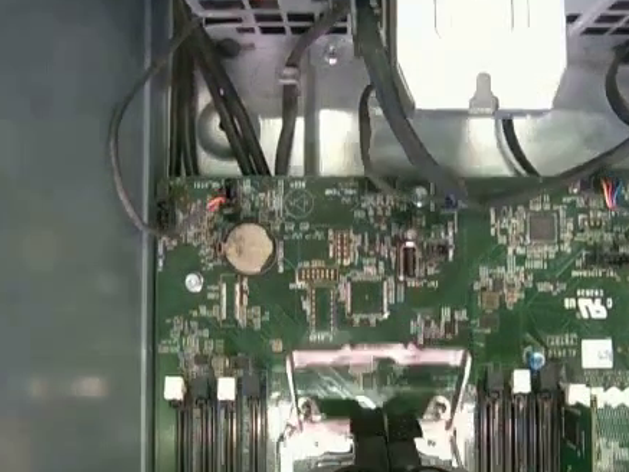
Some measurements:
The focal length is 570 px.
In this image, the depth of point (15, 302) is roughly 0.151 meters.
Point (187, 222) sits 0.245 meters from the camera.
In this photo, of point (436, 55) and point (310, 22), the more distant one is point (310, 22).
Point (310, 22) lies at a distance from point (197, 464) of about 0.189 meters.
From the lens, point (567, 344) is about 0.235 meters away.
